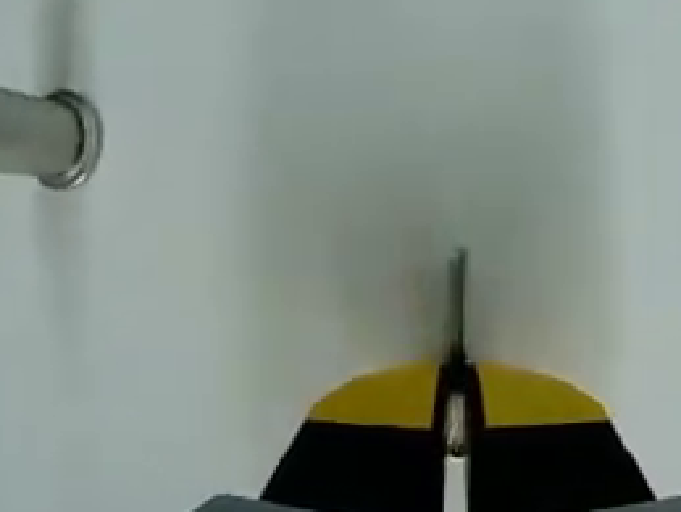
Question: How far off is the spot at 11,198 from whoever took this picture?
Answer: 144 millimeters.

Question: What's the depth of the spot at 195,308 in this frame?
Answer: 137 millimeters.

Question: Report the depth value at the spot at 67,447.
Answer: 152 millimeters.

